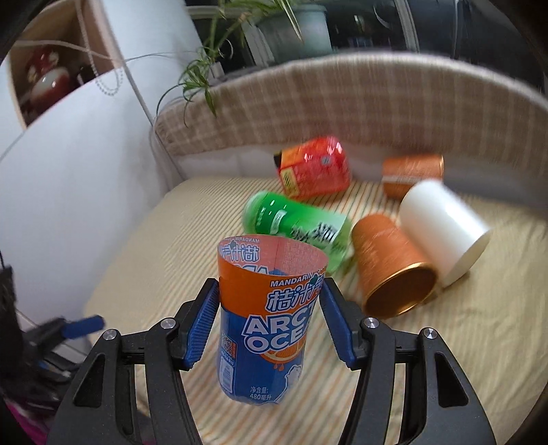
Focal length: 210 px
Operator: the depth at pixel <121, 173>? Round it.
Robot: Estimated at 41 centimetres.
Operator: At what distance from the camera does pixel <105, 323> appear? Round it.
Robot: That's 25 centimetres.
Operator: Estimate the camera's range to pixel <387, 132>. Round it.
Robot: The camera is 24 centimetres from pixel <387, 132>.
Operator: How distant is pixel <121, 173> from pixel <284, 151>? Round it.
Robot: 41 centimetres
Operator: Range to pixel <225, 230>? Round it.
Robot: It's about 32 centimetres away.
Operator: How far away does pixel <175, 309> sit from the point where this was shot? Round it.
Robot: Close to 24 centimetres.
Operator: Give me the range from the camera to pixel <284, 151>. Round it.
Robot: 27 centimetres or so.
